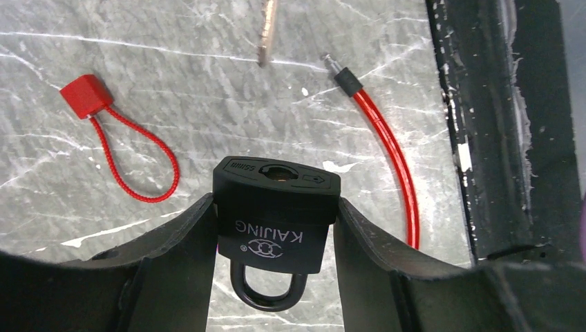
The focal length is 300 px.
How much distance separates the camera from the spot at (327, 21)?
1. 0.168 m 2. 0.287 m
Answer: 2. 0.287 m
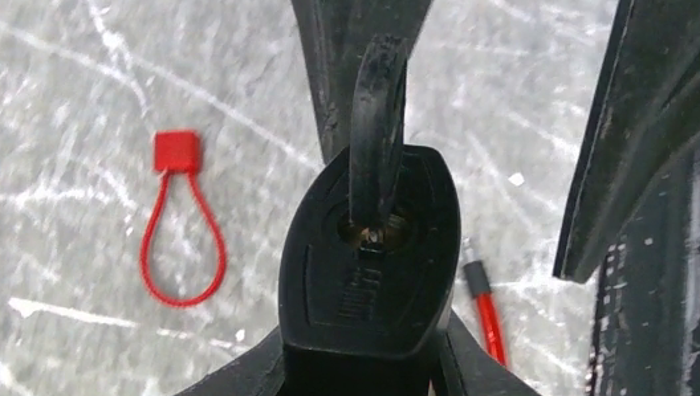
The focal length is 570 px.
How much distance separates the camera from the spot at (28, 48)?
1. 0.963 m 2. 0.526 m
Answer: 2. 0.526 m
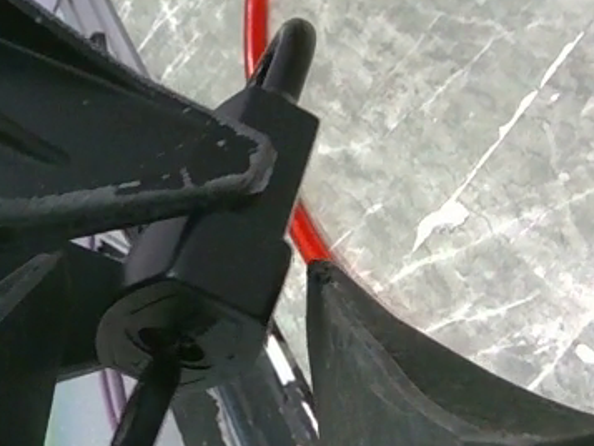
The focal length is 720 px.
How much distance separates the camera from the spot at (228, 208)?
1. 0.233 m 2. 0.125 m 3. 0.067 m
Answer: 2. 0.125 m
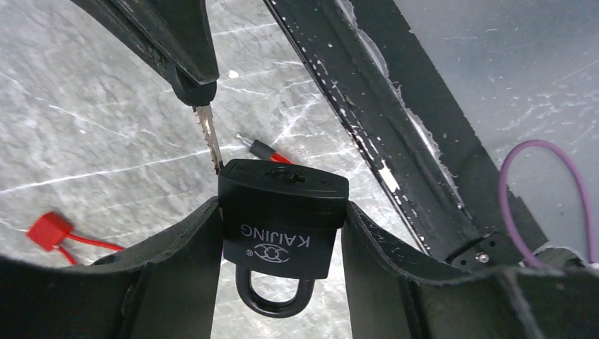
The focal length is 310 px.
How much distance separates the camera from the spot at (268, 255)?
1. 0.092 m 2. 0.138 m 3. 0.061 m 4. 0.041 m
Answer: 2. 0.138 m
